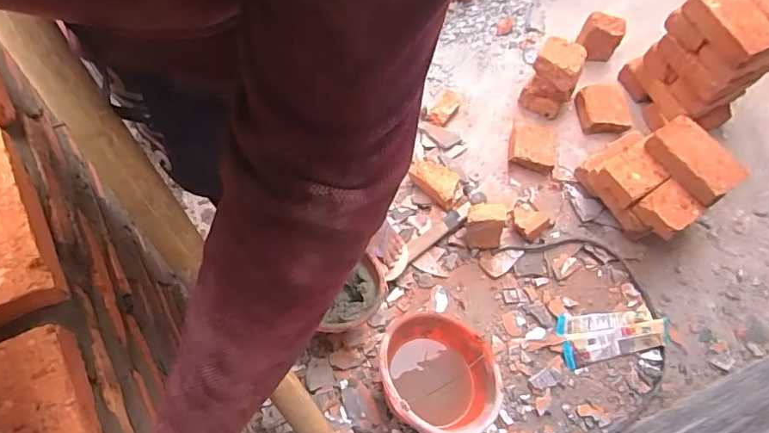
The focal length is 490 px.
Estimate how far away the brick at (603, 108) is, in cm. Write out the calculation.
Opposite edges: (575, 109), (630, 109)
True size ≈ 14.7 cm
Size in pixels = 630 - 575 = 55 px
Distance = focal length · true size / size in pixels = 490 · 14.7 / 55 = 131.0 cm
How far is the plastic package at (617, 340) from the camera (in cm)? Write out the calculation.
Opposite edges: (555, 333), (665, 328)
True size ≈ 25.3 cm
Size in pixels = √((665 - 555)² + (333 - 328)²) = 110 px
Distance = focal length · true size / size in pixels = 490 · 25.3 / 110 = 112.7 cm
